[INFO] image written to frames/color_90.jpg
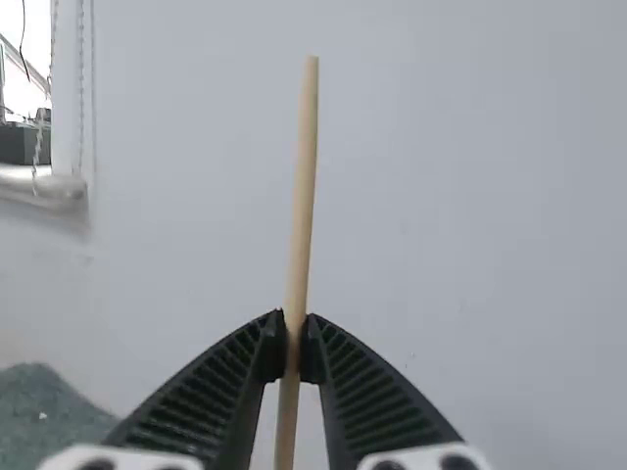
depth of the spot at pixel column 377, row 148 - 12.5 inches
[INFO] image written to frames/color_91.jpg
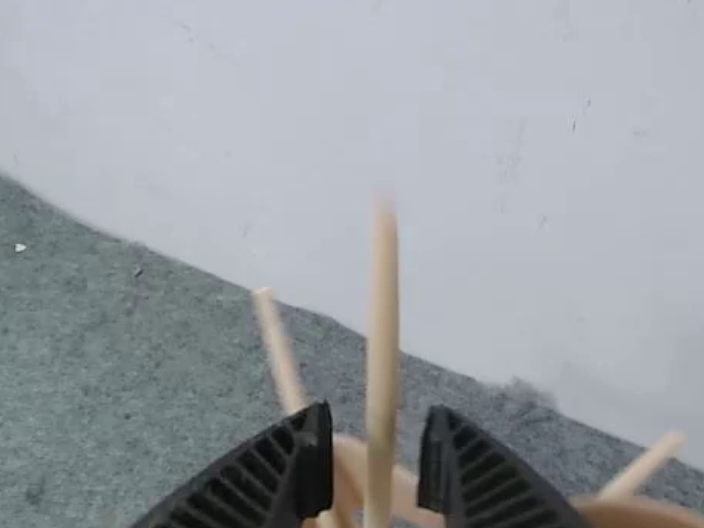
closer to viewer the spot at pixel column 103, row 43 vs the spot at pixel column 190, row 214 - The spot at pixel column 103, row 43
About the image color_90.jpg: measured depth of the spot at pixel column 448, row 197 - 11.8 inches
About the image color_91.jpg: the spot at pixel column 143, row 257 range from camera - 20.1 inches
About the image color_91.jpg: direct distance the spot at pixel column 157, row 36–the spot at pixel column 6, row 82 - 6.5 inches
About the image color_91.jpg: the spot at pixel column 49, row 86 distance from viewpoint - 19.1 inches
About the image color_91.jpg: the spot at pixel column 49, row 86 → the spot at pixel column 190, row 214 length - 4.9 inches
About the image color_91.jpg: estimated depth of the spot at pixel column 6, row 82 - 19.9 inches
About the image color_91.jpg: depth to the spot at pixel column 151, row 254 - 20.2 inches
